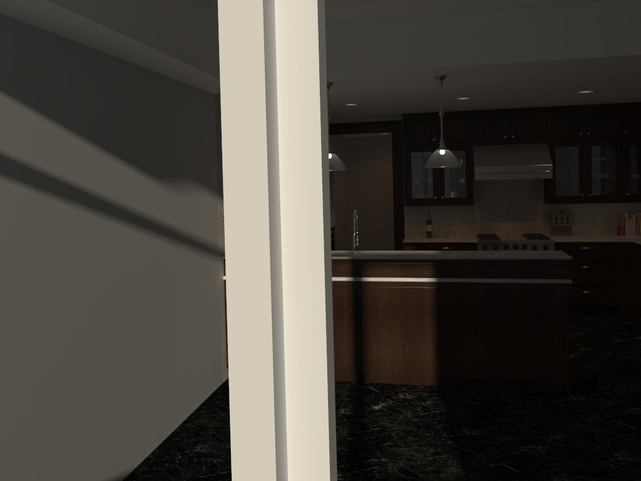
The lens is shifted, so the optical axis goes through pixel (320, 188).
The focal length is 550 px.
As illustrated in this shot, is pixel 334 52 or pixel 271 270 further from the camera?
pixel 334 52

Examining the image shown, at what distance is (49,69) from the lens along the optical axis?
2.70m

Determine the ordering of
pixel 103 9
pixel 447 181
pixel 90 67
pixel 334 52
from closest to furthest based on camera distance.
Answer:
pixel 103 9, pixel 90 67, pixel 334 52, pixel 447 181

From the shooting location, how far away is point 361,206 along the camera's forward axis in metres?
11.5

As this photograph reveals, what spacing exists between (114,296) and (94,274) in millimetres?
249

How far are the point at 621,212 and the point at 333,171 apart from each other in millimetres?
4666

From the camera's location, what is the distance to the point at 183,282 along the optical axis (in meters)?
4.07

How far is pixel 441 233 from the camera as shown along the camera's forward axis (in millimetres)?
7702

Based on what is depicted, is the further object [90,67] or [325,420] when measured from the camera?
[90,67]

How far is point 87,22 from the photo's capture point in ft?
8.44

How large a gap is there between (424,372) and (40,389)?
2.95m

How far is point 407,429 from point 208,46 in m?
2.99

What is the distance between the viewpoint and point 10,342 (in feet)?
7.92

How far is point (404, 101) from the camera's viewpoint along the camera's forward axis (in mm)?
6283

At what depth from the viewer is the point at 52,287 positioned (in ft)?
8.81

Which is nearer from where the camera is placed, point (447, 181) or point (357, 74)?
point (357, 74)

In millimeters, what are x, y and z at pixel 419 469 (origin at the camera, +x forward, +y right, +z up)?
(3275, 588, -1665)

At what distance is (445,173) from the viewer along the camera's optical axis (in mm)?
7393

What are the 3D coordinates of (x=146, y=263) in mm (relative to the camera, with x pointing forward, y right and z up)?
(3558, -1122, -487)

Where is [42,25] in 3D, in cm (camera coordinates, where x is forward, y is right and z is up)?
(259, -130, 76)

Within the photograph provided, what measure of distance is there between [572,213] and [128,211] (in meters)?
5.98

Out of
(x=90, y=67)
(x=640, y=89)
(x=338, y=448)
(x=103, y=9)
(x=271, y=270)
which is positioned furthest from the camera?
(x=640, y=89)

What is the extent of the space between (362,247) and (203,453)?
8136 mm
